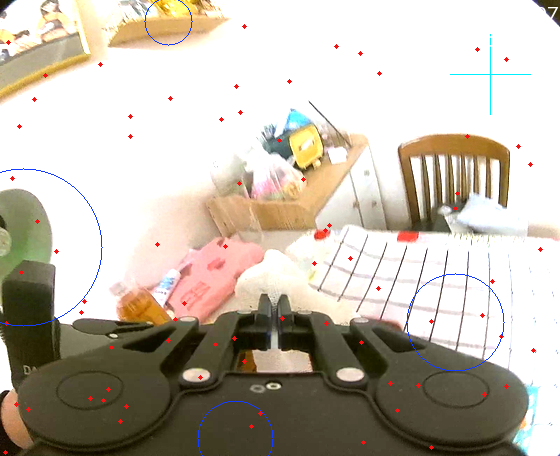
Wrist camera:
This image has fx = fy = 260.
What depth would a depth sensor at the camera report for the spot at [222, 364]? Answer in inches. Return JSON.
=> {"result_in": 2.5}
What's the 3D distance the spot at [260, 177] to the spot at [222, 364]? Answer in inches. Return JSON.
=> {"result_in": 26.1}
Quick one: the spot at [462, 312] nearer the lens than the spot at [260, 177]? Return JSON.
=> {"result": true}
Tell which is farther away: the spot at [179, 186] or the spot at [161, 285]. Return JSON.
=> {"result": "spot at [179, 186]"}
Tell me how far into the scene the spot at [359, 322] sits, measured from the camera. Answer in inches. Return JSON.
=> {"result_in": 3.4}
